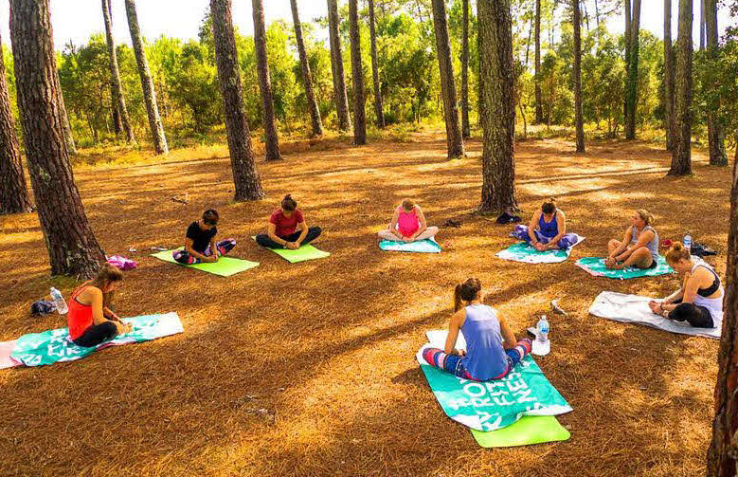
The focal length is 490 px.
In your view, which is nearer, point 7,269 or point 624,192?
point 7,269

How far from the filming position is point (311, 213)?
11878 mm

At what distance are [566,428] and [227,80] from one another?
10.7 m

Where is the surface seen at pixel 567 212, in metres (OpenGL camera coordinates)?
(4.68, 0.60, -11.46)

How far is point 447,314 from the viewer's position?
6.47m

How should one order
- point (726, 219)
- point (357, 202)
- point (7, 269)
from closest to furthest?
point (7, 269) < point (726, 219) < point (357, 202)

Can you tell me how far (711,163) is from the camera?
17.1 m

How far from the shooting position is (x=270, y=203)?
12.7 m

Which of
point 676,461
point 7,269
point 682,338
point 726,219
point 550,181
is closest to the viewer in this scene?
point 676,461

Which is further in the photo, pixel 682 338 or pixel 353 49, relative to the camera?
pixel 353 49

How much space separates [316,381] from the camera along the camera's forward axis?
4962 millimetres

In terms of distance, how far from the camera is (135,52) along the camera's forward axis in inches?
838

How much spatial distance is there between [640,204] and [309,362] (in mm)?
9992

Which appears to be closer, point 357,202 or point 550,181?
point 357,202

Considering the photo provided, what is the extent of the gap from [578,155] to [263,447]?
20673 millimetres

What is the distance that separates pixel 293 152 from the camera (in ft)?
76.9

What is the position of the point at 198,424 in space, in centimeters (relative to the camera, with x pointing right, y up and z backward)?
(-150, -164, -430)

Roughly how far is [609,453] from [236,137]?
10652 mm

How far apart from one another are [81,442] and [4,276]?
5448mm

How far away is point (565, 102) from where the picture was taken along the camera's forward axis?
3230 centimetres

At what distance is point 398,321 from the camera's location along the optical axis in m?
6.30

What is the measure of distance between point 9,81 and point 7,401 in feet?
173

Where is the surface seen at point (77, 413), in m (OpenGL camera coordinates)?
(-2.68, -1.61, -4.49)
